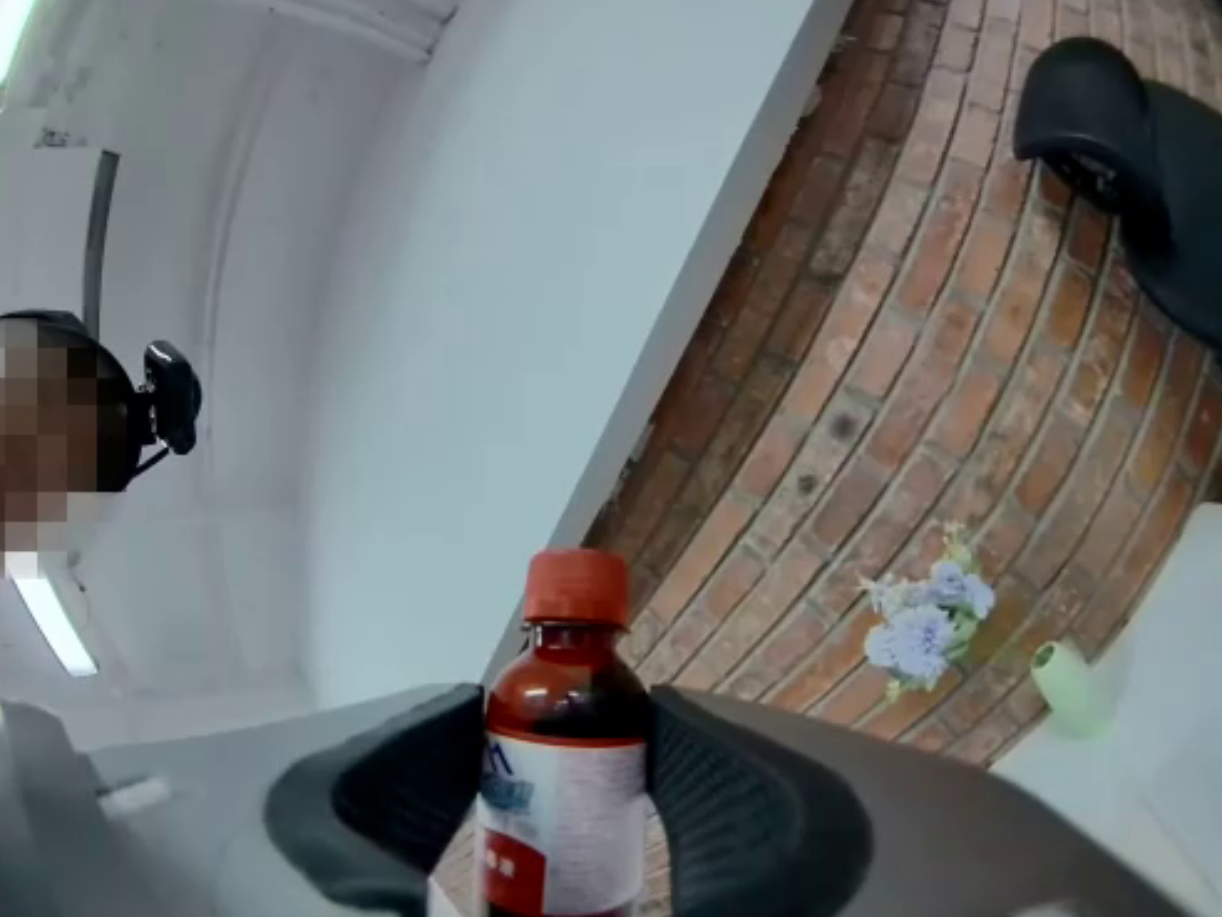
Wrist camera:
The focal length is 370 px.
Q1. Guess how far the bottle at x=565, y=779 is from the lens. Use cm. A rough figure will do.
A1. Somewhere near 8 centimeters.

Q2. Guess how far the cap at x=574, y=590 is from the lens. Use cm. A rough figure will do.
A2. Somewhere near 9 centimeters.

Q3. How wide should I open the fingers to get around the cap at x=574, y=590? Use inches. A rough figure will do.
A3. Somewhere near 1 inch.

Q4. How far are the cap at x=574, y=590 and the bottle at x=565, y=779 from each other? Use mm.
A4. Somewhere around 46 millimeters.

